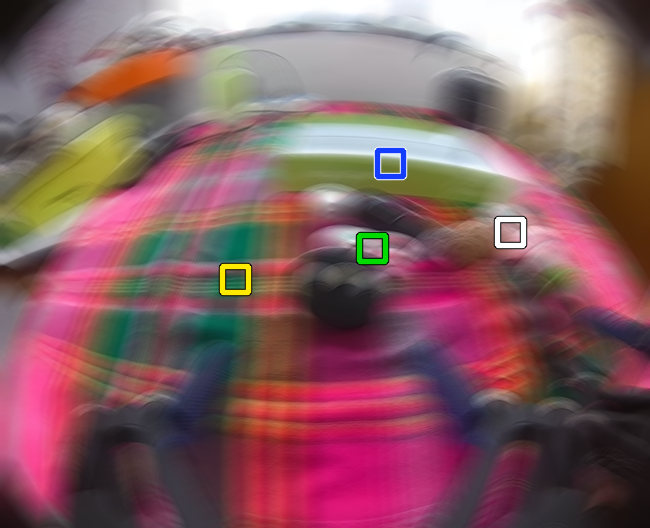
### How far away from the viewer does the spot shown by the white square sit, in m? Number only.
0.152

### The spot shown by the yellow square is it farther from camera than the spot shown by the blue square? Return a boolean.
False

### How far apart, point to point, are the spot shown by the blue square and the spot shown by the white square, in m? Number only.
0.109

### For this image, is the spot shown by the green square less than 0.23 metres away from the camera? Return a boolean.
True

